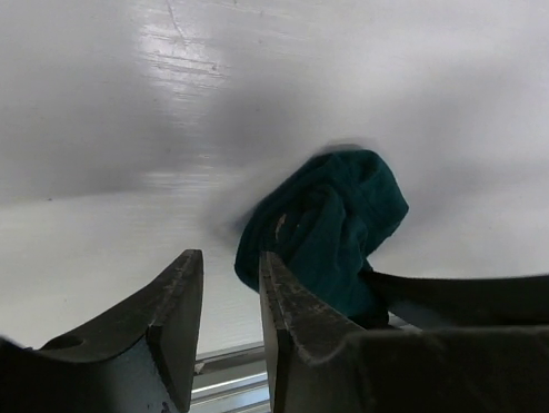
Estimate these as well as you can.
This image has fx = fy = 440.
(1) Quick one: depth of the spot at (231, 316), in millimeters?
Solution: 243 mm.
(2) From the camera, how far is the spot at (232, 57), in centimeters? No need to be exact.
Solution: 15 cm.
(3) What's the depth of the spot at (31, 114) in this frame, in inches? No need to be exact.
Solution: 5 in.
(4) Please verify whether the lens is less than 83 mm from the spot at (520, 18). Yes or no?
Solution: No.
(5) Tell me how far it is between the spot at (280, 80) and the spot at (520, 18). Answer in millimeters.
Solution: 121 mm.
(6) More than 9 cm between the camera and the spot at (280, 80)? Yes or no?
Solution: Yes.
